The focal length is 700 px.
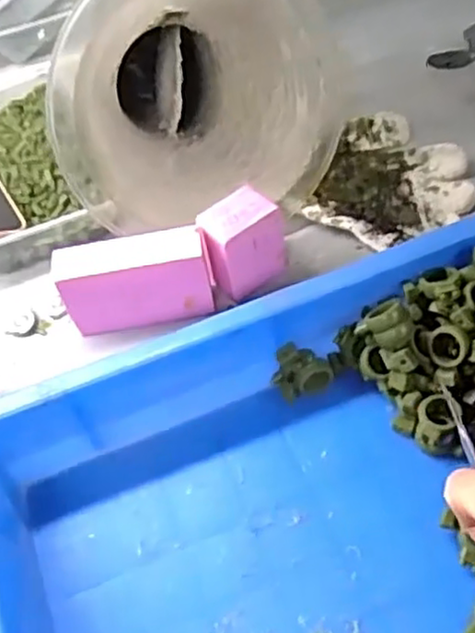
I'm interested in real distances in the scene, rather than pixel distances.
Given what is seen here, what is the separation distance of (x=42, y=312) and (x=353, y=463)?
0.908 feet

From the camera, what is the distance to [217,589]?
41.4 cm

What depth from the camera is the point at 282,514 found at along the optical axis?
0.434 metres

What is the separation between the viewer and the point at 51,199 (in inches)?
24.78

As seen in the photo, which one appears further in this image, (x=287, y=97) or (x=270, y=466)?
(x=287, y=97)

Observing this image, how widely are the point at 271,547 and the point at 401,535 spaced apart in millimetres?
79

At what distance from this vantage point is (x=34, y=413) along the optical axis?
1.387 ft

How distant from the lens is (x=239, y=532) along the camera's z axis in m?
0.431

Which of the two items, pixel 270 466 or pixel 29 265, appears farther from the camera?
pixel 29 265

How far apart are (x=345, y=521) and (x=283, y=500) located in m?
0.041

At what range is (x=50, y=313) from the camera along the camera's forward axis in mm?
564

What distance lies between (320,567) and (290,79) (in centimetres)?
36.6

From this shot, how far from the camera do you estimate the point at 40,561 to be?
16.87 inches

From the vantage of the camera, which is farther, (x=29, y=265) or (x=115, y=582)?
(x=29, y=265)

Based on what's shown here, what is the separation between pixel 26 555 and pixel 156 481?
9.1 cm

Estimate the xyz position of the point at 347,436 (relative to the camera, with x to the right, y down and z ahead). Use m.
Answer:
(0.073, 0.080, 0.463)

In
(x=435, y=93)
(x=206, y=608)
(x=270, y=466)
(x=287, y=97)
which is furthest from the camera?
(x=435, y=93)

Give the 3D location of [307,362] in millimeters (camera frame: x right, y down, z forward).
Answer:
(46, 30, 463)

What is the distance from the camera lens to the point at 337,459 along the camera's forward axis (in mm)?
454

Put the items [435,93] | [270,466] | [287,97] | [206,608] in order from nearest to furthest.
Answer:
1. [206,608]
2. [270,466]
3. [287,97]
4. [435,93]

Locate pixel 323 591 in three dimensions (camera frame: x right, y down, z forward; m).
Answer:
(0.050, 0.161, 0.403)

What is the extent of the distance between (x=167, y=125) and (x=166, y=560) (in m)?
0.381

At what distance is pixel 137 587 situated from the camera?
1.376 feet
